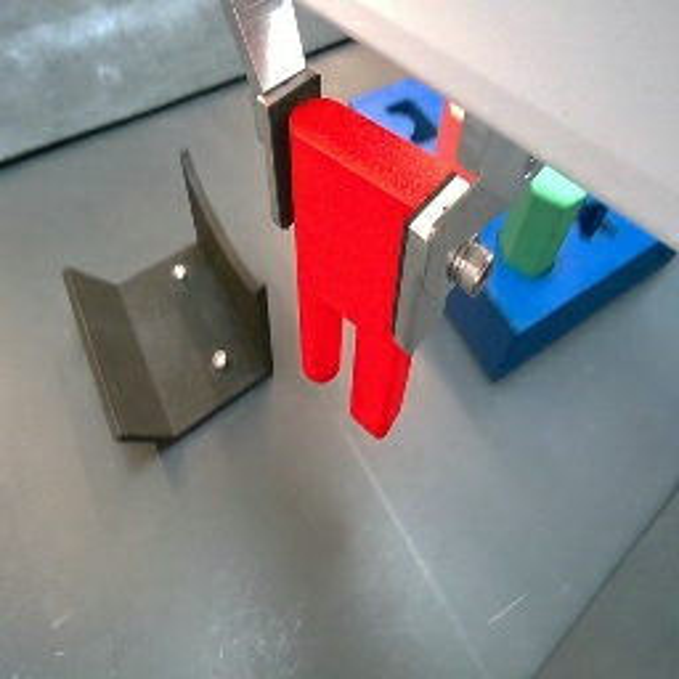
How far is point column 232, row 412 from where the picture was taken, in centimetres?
Maybe 29.3 centimeters.
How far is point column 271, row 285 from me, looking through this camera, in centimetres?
Roughly 34.7 centimeters.
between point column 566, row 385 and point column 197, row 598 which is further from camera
The farther one is point column 566, row 385.
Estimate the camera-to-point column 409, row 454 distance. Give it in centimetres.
It's 28.6 centimeters away.
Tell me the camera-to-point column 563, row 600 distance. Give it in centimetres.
24.8 centimeters.
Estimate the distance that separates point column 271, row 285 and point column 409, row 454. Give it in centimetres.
Approximately 15.3 centimeters.
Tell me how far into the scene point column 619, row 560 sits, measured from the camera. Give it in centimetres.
26.1 centimeters.
